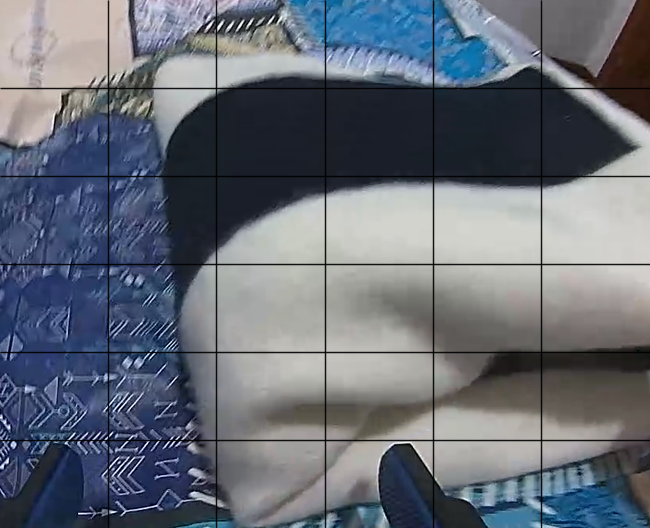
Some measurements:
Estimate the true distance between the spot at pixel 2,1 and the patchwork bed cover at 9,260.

Approximately 16.6 inches

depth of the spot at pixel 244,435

Approximately 4.8 inches

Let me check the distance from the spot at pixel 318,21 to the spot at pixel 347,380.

Approximately 16.6 inches

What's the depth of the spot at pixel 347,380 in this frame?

Approximately 4.8 inches

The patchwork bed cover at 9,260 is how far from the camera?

Approximately 7.9 inches

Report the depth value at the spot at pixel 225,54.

Approximately 16.0 inches

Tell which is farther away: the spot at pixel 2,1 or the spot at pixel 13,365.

The spot at pixel 2,1

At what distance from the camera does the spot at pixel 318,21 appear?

Approximately 17.5 inches

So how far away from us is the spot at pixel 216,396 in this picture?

Approximately 4.9 inches

